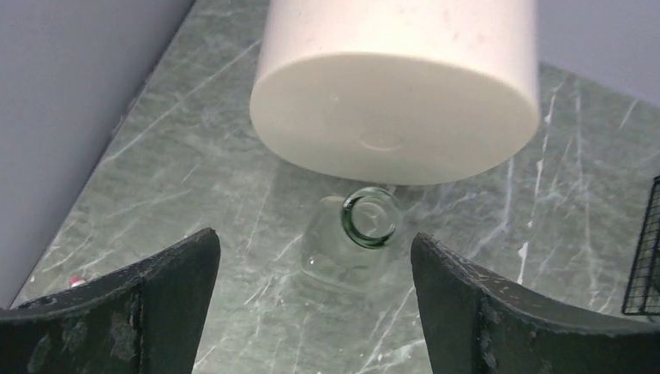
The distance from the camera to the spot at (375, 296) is 16.1 in.
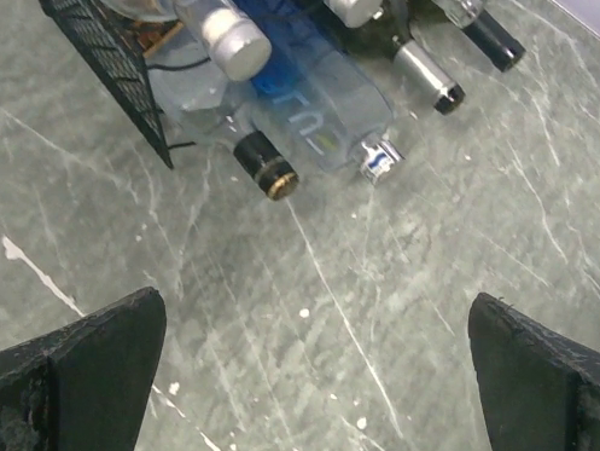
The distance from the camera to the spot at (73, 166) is 17.4 in.
